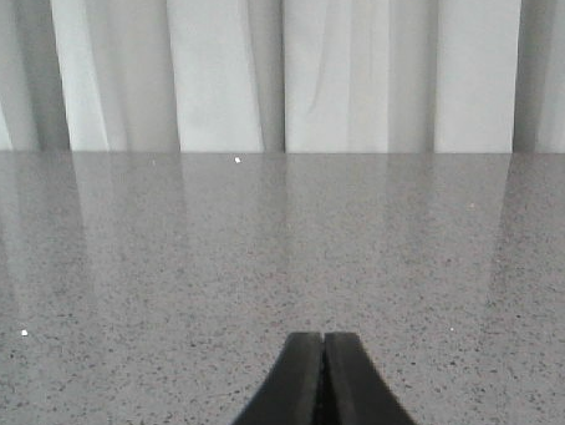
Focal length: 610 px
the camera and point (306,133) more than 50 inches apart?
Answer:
No.
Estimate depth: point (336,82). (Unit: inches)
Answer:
Estimated at 28.5 inches.
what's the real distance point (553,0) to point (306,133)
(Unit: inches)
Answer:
I'd say 12.5 inches.
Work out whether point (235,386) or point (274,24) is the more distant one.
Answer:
Point (274,24) is the farther one.
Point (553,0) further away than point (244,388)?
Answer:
Yes.
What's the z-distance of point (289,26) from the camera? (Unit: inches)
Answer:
It's 27.9 inches away.
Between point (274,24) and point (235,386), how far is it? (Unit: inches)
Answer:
About 20.3 inches, straight-line.
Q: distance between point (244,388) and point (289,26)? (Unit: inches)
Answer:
My estimate is 19.5 inches.
